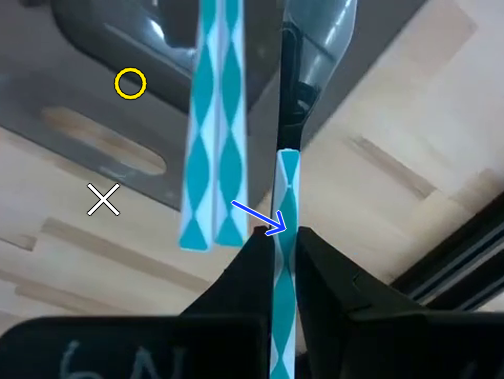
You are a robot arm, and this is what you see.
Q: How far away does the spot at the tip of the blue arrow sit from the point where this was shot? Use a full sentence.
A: Relative to the camera, the spot at the tip of the blue arrow sits at a depth of 10 centimetres.
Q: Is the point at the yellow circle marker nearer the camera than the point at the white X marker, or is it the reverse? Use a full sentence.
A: Of the point at the yellow circle marker and the point at the white X marker, the lower depth value goes to the point at the yellow circle marker.
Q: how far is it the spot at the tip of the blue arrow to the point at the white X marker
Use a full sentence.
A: A straight line from the spot at the tip of the blue arrow to the point at the white X marker would be 19 centimetres long.
